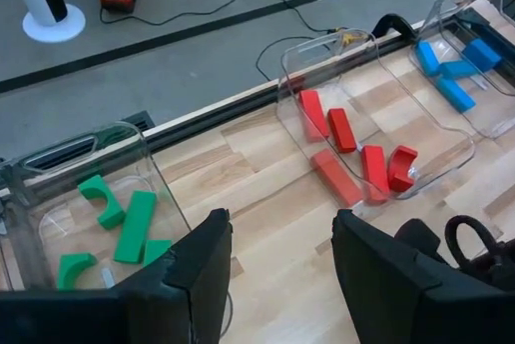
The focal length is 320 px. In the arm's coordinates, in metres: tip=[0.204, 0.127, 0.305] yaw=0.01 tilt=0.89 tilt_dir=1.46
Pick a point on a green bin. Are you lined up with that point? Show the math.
Green bin: pixel (81, 214)
Going straight down, the gripper lands at: (223, 317)
Error right in the image: about -0.188 m
Error up in the image: about 0.117 m
Image right, in the arm's axes = (cos(yaw), sin(yaw)) = (cos(0.01), sin(0.01)) = (1.000, 0.010)
Image up, in the arm's axes = (-sin(yaw), cos(yaw)) = (-0.010, 1.000)
Move = error right * image right + error up * image up = -0.188 * (1.000, 0.010) + 0.117 * (-0.010, 1.000) = (-0.189, 0.115) m
New position = tip + move = (0.204, 0.127) + (-0.189, 0.115) = (0.015, 0.242) m
Distance to move = sqrt((-0.189)^2 + 0.115^2) = 0.221 m
Lined up (within 0.02 m)? 0.221 >= 0.02, so no
